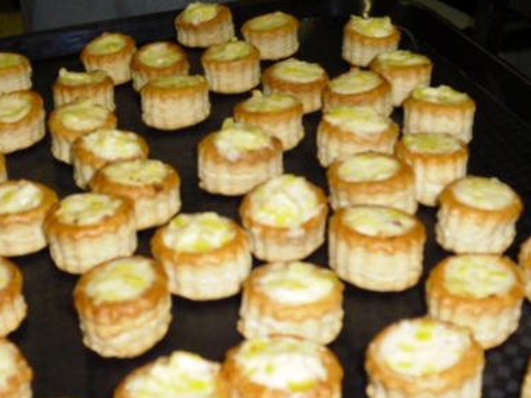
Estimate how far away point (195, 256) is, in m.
0.412
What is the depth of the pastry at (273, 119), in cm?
59.3
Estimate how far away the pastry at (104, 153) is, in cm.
54.9
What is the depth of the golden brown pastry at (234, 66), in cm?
61.7
